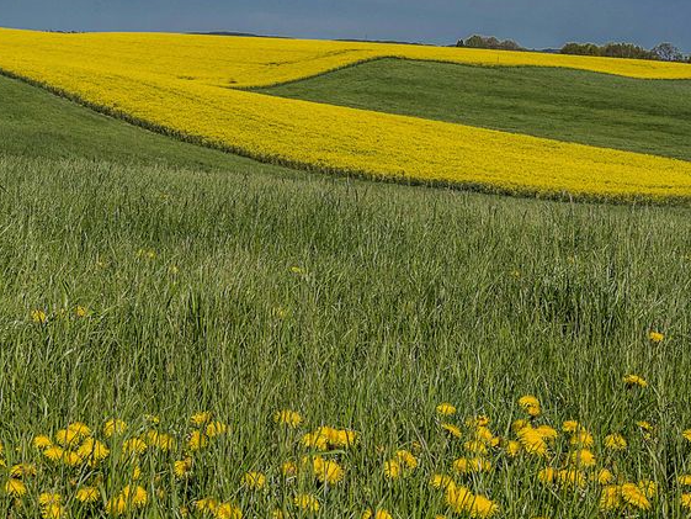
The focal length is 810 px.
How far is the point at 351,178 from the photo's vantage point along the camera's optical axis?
22.3 meters

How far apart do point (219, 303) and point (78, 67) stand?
103 feet

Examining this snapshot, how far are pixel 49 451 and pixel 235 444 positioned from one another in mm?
586

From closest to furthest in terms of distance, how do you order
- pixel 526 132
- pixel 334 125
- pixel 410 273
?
pixel 410 273 < pixel 334 125 < pixel 526 132

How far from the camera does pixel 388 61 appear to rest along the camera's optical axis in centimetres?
4709

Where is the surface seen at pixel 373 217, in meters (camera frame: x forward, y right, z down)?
(8.02, 0.28, -0.42)

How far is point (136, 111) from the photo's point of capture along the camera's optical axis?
2706cm

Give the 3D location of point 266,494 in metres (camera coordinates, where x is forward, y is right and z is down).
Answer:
(2.27, -0.22, 0.65)

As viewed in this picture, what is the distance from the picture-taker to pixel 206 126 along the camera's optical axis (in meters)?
26.7

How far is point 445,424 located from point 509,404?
0.55 meters

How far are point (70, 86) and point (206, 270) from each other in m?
26.1

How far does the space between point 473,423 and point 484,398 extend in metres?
0.40

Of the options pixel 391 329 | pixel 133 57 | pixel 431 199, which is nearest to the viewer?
pixel 391 329

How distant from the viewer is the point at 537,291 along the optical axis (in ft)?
17.7

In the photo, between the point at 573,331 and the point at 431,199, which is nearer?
the point at 573,331

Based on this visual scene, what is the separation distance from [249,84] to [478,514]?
1633 inches

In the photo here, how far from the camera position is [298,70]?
4529 cm

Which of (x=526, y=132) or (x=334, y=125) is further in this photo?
(x=526, y=132)

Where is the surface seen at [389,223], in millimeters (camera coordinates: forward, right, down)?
(7730, 422, -345)

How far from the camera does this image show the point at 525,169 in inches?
936

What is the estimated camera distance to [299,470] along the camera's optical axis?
229 centimetres

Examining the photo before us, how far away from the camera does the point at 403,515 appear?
2330 millimetres
